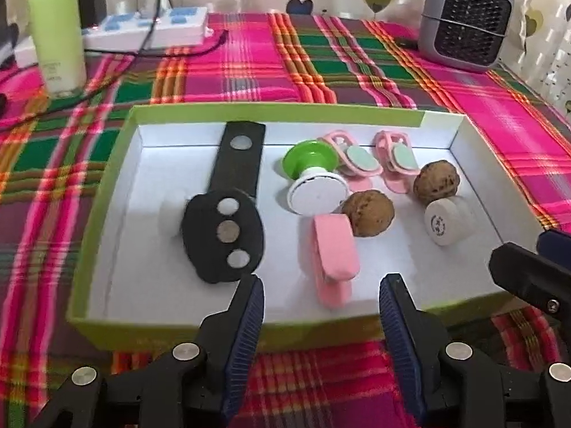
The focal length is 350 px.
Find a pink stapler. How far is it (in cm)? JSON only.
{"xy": [335, 255], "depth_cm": 15.8}
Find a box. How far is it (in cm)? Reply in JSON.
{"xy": [138, 294], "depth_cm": 15.1}
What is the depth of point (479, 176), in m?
0.235
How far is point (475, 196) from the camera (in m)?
0.237
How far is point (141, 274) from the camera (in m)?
0.159
